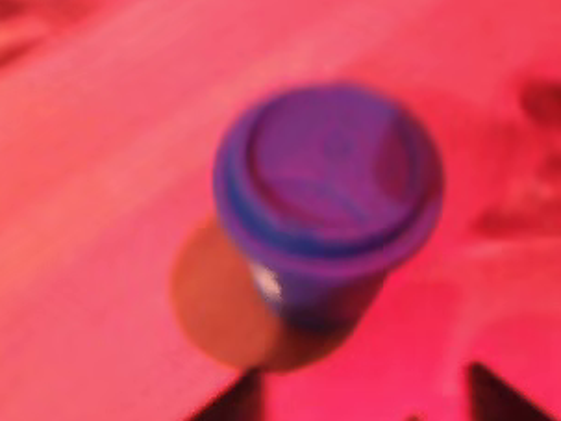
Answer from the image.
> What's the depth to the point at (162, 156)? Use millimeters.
I'd say 175mm.
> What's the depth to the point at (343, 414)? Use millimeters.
I'd say 150mm.
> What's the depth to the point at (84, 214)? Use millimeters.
I'd say 168mm.
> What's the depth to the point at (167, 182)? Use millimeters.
I'd say 172mm.
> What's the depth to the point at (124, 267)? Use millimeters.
I'd say 163mm.
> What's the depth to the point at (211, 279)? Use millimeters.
I'd say 162mm.
